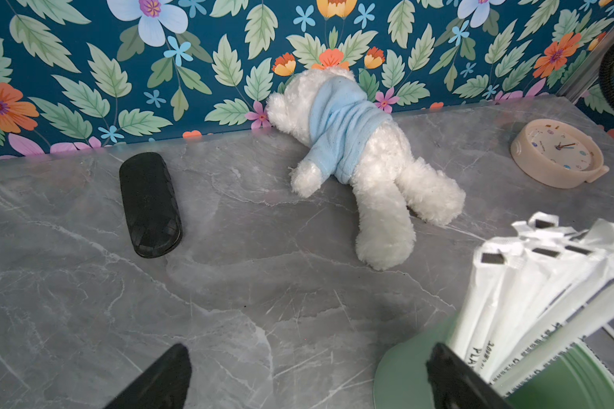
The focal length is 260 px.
If you push the mint-green cup sideways from its left side, as seen from the camera, does it move away from the gripper or toward the gripper?
1) away from the gripper 2) toward the gripper
1)
Should someone behind the camera, looking the same way, grab the mint-green cup with their left or right hand if they want to reach across their body?
1) left 2) right
1)
